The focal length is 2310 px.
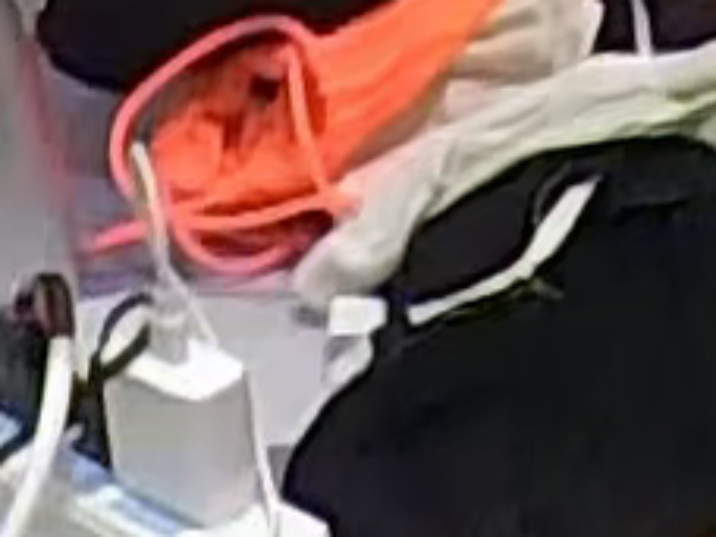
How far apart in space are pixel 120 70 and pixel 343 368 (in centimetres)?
29.5

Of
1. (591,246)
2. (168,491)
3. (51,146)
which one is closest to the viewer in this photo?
(168,491)

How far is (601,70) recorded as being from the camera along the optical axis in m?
0.95

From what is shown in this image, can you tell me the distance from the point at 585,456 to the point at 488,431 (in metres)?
0.05

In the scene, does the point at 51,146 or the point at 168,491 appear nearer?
the point at 168,491

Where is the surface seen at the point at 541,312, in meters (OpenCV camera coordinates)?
(0.072, 0.017, 0.904)

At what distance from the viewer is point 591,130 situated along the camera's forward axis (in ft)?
3.10

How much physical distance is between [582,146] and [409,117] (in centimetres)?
11.4

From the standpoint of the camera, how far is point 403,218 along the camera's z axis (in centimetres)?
95.9

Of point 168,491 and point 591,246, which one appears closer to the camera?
point 168,491

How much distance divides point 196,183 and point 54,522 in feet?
0.89

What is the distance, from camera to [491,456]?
91.8 cm

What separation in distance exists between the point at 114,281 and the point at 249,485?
233 millimetres

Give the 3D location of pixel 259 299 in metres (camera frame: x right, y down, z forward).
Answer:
(-0.044, 0.014, 1.026)

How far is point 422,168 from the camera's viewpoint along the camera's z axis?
963mm

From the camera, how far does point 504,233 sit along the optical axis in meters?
0.92

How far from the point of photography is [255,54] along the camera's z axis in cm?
104.2

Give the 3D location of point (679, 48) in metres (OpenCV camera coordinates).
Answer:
(0.133, -0.090, 0.956)

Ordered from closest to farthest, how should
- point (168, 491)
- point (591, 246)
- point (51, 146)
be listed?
point (168, 491) < point (591, 246) < point (51, 146)

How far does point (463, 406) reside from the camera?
0.90 m

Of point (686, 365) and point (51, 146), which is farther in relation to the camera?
point (51, 146)

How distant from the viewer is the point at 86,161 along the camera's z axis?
1075mm

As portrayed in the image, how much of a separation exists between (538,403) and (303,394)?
0.11m
